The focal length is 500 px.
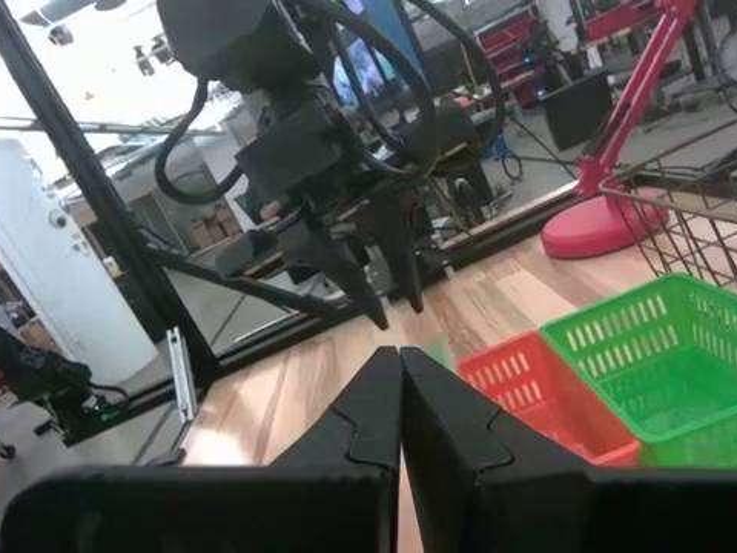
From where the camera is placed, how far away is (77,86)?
3.773 meters

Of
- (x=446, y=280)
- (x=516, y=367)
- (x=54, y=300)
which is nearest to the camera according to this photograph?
(x=516, y=367)

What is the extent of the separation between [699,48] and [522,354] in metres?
4.685

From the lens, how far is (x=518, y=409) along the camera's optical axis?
383 mm

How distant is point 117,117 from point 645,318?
4502 millimetres

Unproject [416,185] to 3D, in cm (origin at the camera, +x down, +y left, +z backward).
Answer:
(-5.6, -3.0, -31.0)

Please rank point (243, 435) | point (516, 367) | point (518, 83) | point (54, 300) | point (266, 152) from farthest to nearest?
1. point (518, 83)
2. point (54, 300)
3. point (243, 435)
4. point (516, 367)
5. point (266, 152)

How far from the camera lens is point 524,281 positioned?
2.019 feet

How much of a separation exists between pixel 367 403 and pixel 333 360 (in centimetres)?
58.2

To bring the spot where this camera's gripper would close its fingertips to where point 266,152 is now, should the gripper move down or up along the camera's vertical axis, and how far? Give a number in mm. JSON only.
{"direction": "up", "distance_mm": 88}

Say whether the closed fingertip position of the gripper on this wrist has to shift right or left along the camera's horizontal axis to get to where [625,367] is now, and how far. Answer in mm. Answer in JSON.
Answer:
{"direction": "right", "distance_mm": 181}

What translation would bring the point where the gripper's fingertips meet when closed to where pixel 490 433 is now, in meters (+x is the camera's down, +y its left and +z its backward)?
(0.002, -0.010, 0.042)

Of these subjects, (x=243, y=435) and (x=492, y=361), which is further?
(x=243, y=435)

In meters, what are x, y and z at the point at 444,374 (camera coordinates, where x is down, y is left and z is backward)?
(0.018, -0.014, -0.091)

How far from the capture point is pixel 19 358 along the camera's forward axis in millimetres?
750

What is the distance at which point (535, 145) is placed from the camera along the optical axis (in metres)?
4.452

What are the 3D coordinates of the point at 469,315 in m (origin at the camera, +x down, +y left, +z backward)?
(0.047, -0.119, -0.599)

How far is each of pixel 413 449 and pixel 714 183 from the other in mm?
655

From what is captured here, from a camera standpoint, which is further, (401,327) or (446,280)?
(446,280)

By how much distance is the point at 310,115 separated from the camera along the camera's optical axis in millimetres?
263

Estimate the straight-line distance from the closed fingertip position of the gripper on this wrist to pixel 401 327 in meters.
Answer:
0.546

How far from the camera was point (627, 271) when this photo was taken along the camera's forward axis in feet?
1.738

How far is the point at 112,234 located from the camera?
71.1 cm

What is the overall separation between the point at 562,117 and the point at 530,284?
4.273 m

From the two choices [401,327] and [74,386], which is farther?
[74,386]

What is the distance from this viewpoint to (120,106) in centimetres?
400.4

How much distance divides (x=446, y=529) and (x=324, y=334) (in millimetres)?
693
